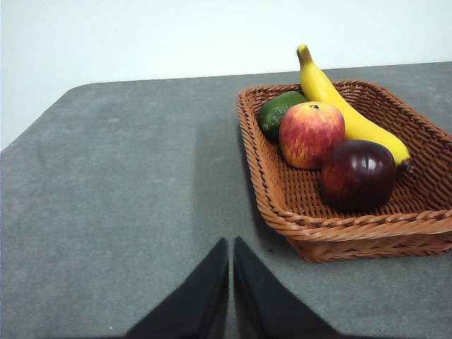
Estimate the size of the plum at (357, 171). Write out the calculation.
Real size ≈ 6.2 cm
Edge pixels: (357, 140), (357, 210)
Apparent size = 210 - 140 = 70 px
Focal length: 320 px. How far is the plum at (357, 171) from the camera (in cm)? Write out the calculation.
Depth = focal length · real size / apparent size = 320 · 6.2 / 70 = 28.3 cm
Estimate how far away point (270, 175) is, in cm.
29.0
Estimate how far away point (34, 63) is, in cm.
66.1
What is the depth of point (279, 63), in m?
0.71
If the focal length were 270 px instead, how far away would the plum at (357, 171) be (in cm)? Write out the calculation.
Depth = focal length · real size / apparent size = 270 · 6.2 / 70 = 23.9 cm
